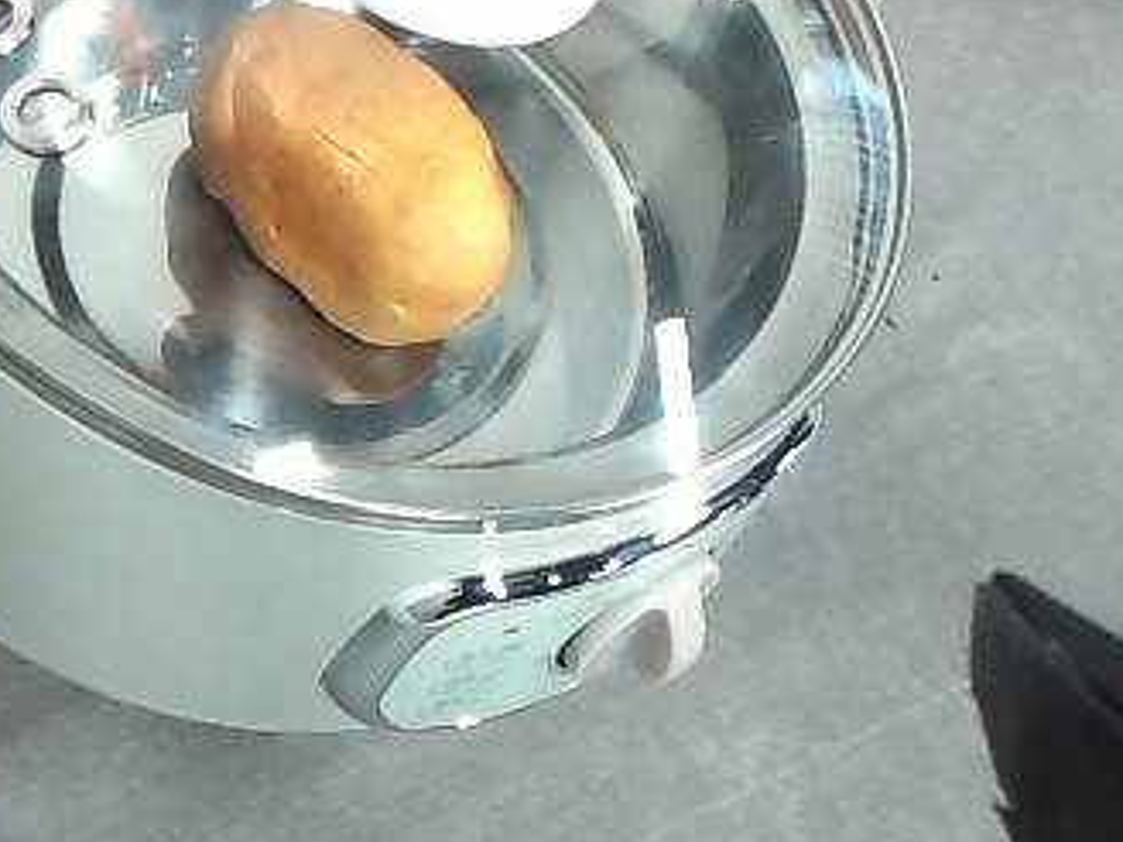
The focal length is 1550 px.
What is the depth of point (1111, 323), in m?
0.556
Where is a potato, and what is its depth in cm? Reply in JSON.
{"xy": [354, 169], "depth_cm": 35.8}
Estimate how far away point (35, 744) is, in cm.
36.3
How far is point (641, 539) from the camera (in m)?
0.300
